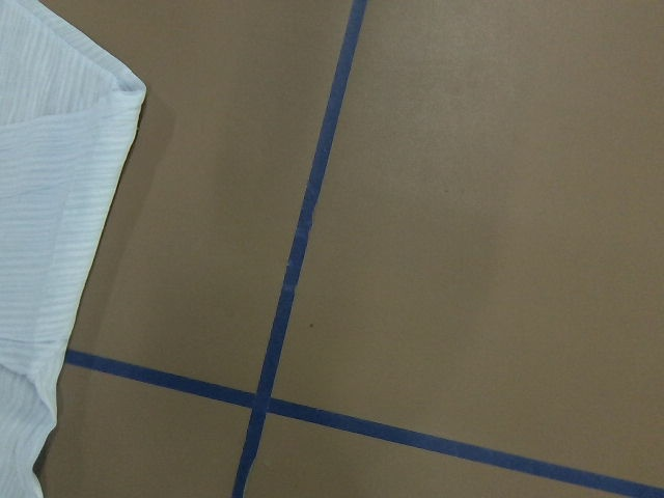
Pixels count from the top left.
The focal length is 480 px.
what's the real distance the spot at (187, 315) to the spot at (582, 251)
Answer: Roughly 10.7 inches in a straight line.
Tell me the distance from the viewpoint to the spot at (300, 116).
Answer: Roughly 13.2 inches from the viewpoint.
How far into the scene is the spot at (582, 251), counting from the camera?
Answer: About 12.7 inches from the camera.
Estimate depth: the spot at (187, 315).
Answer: Maybe 12.8 inches.
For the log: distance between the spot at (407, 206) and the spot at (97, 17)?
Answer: Around 10.3 inches, point to point.
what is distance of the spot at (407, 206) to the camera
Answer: Looks like 13.0 inches.
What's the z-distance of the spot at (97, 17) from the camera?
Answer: The spot at (97, 17) sits about 13.6 inches away.
